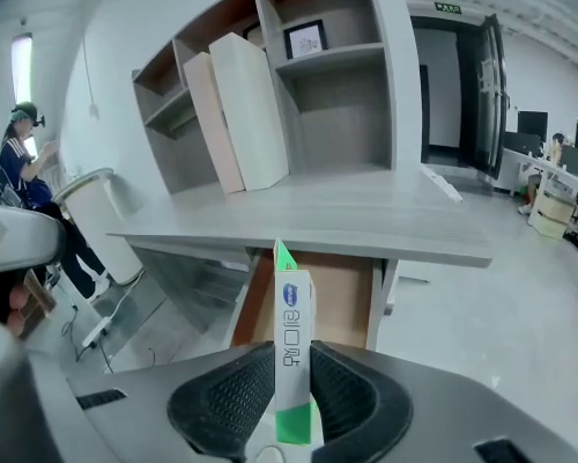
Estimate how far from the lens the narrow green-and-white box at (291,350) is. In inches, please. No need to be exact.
About 4 inches.
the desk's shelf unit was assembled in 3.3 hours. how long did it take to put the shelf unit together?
it took 3.3 hours to assemble.
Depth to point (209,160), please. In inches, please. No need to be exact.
About 27 inches.
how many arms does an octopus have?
eight
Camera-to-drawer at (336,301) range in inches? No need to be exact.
About 10 inches.
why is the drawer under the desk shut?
it isn't, it's pulled open
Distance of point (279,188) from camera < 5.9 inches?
No.
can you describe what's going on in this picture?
a gripper is holding up a slim printed carton in front of a desk with an open drawer and shelves above it. someone in a cap is standing off to the left, and there's an office area with monitors and a doorway on the right.
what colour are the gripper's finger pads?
black
